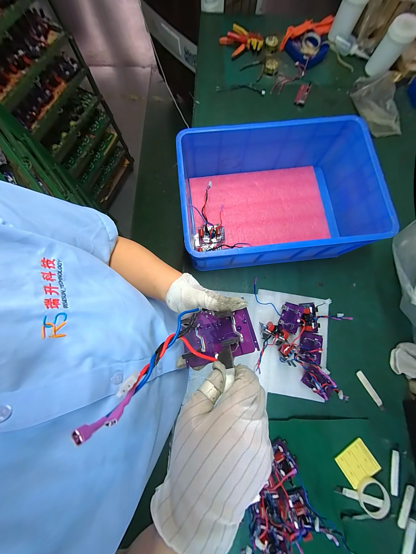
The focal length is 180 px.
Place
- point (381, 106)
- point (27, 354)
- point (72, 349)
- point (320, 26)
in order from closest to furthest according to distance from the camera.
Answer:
point (27, 354) → point (72, 349) → point (381, 106) → point (320, 26)

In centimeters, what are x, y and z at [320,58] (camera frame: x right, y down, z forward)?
(55.4, -107.3, 88.5)

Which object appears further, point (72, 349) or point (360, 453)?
point (360, 453)

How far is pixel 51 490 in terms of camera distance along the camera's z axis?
14.1 centimetres

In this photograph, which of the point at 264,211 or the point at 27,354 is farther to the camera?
the point at 264,211

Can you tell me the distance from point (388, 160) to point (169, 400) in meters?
1.354

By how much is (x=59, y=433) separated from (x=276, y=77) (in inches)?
55.67

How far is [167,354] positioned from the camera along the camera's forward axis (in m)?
0.289

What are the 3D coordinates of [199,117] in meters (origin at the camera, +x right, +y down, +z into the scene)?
(-0.039, -0.762, 0.858)

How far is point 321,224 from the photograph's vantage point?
71.8 cm

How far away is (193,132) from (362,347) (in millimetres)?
927

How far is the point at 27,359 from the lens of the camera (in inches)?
5.52

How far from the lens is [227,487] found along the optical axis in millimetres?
141

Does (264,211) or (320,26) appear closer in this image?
(264,211)

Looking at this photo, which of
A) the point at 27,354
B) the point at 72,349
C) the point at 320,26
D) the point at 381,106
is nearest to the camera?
the point at 27,354

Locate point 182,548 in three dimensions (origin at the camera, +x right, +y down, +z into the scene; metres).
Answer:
(-0.018, 0.192, 0.128)

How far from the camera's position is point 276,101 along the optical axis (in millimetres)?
861

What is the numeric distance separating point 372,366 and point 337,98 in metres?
1.215

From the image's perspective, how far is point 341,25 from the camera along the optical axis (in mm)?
892

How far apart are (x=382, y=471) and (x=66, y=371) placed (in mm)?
954

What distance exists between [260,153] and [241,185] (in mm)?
123

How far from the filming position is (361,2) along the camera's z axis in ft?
2.708

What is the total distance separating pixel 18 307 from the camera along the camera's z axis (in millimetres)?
144
